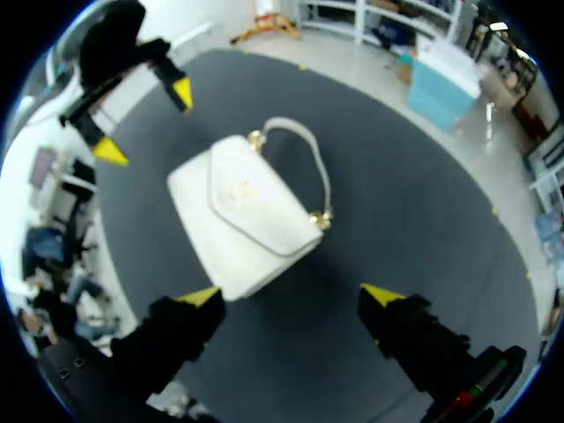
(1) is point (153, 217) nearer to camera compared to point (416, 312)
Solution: Nope.
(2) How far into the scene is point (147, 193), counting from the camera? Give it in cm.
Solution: 30.6 cm.
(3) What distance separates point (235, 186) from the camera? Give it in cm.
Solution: 22.0 cm.
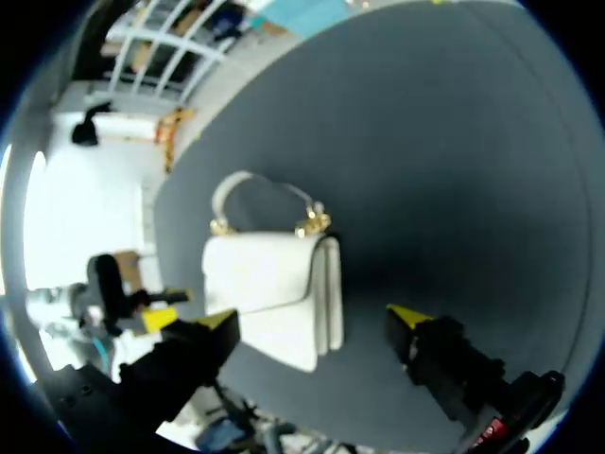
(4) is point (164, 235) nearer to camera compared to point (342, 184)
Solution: Nope.
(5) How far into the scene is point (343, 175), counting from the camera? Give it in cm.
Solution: 19.8 cm.
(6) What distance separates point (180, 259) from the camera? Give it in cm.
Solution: 48.4 cm.
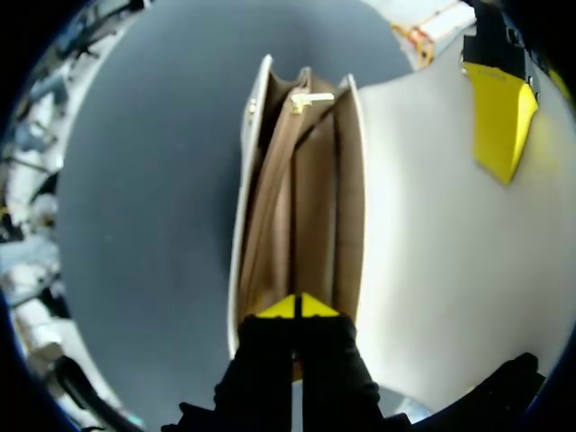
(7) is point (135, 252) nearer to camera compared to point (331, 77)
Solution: Yep.
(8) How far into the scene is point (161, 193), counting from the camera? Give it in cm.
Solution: 15.6 cm.
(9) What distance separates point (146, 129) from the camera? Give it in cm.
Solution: 14.4 cm.
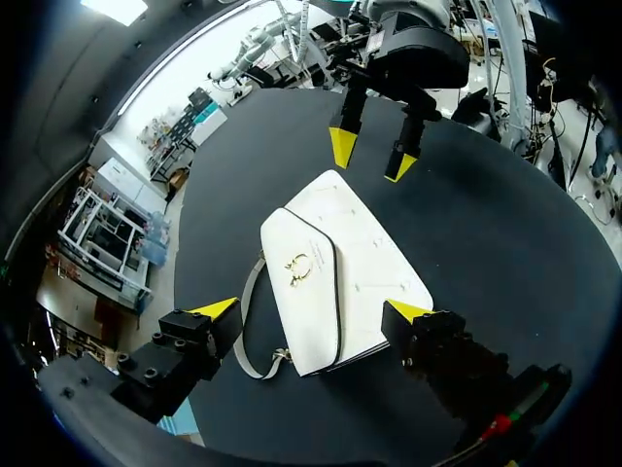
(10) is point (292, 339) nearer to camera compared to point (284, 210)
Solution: Yep.
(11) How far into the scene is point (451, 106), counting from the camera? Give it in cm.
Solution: 116.3 cm.
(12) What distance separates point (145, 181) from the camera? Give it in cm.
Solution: 381.2 cm.
